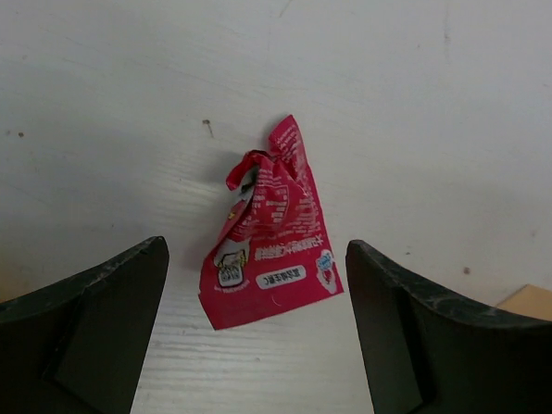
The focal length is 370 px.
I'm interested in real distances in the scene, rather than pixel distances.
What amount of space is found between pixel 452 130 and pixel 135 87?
207 mm

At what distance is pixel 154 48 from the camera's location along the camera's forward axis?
0.178 metres

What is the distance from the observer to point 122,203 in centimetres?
17.6

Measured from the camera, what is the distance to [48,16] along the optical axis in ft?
0.525

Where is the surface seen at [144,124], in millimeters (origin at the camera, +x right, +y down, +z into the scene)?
(-65, -41, 178)

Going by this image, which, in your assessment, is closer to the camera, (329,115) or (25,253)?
(25,253)

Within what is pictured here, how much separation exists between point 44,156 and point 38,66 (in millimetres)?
40

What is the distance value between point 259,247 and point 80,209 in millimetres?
88

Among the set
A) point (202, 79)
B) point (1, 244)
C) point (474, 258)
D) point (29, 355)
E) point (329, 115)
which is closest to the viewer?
point (29, 355)

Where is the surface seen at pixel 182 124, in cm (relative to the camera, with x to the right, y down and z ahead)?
(-4.8, -4.2, 18.5)

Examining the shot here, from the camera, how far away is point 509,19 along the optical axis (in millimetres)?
271

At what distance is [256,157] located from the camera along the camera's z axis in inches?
6.57

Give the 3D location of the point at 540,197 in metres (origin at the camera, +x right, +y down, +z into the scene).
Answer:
(0.212, -0.007, 0.293)

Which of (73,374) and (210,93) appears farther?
(210,93)

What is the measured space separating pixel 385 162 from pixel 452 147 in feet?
0.192

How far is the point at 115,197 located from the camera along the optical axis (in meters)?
0.175

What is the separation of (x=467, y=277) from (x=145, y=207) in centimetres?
22.8

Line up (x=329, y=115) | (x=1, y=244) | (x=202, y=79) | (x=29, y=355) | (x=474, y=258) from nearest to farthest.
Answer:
1. (x=29, y=355)
2. (x=1, y=244)
3. (x=202, y=79)
4. (x=329, y=115)
5. (x=474, y=258)

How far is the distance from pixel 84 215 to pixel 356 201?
152 mm

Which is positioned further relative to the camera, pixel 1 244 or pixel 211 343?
pixel 211 343

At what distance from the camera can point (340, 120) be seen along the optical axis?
0.220 metres

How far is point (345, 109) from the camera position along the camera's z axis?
22.1cm

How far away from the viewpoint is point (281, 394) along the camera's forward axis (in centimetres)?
21.3
